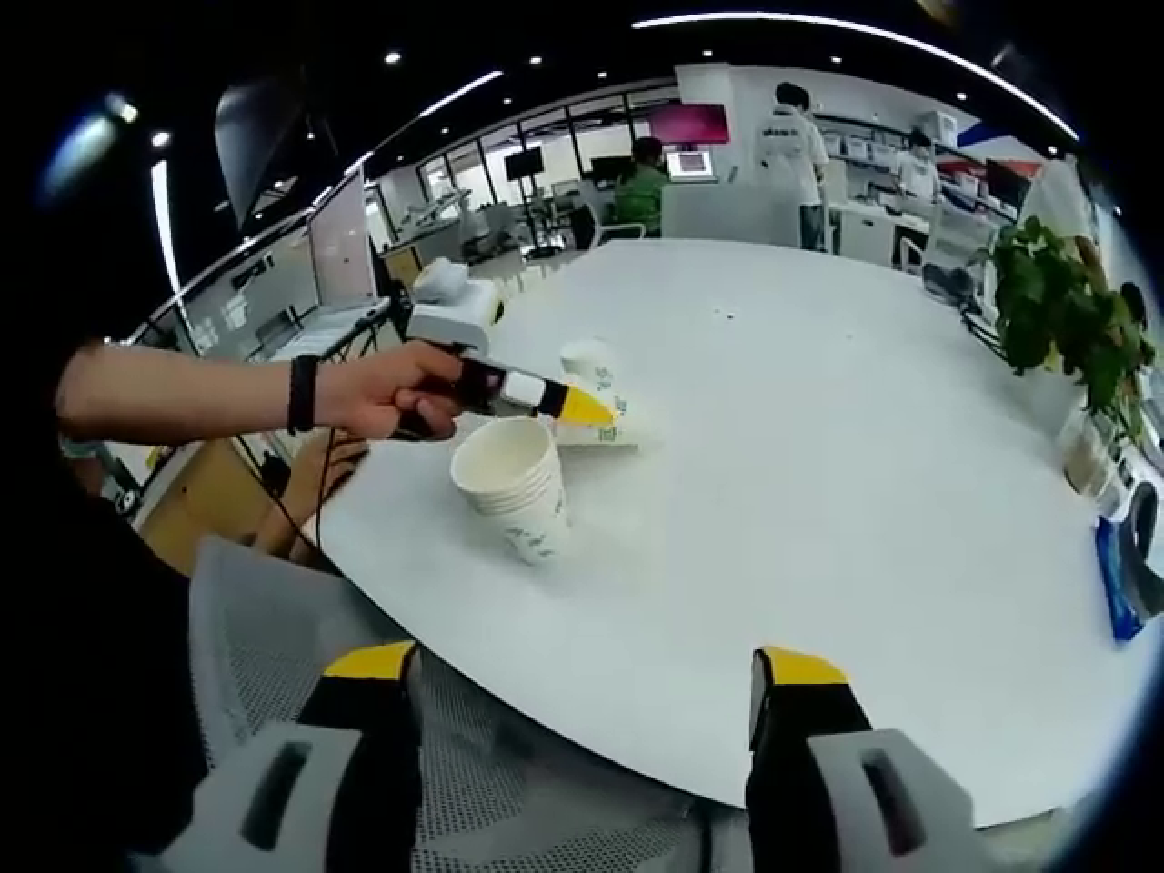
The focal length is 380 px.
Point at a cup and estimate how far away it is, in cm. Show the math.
Pixel: (506, 468)
Edges: (480, 427), (565, 546)
Span in the image = sqrt((565 - 480)^2 + (546 - 427)^2) = 146 px
True span: about 11.4 cm
Depth = focal length * true span / span in the image = 380 * 11.4 / 146 = 29.7 cm
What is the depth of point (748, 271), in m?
0.720
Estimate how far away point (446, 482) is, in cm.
40.3
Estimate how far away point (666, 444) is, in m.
0.377
